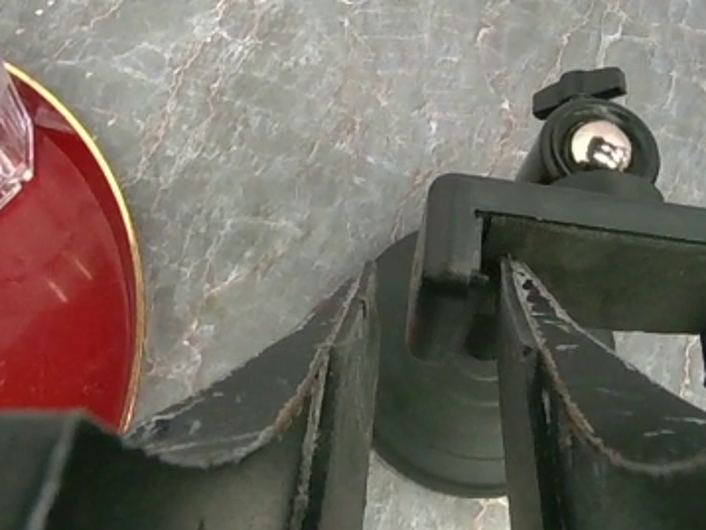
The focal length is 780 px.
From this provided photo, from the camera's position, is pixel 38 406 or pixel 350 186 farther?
pixel 350 186

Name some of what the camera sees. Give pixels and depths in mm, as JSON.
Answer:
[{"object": "phone stand", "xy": [604, 261], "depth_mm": 145}]

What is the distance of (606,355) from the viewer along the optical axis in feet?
0.32

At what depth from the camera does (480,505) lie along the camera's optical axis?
30.2 cm

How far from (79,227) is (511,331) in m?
0.26

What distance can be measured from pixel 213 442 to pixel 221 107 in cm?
30.6

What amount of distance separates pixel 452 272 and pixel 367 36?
27.0 cm

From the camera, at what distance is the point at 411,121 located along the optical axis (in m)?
0.36

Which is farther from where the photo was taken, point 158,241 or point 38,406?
point 158,241

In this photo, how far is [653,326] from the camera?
16.3 cm

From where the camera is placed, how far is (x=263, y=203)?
346mm

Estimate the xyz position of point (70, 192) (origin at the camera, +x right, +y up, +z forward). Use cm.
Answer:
(-11.9, 3.2, 34.2)

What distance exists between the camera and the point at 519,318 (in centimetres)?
11.3

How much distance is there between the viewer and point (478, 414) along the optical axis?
0.30 meters

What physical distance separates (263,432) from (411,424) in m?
0.23

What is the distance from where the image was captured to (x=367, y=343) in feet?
0.41

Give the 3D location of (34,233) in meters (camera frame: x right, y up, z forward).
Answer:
(-0.131, 0.014, 0.337)

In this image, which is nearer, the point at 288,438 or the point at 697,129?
the point at 288,438
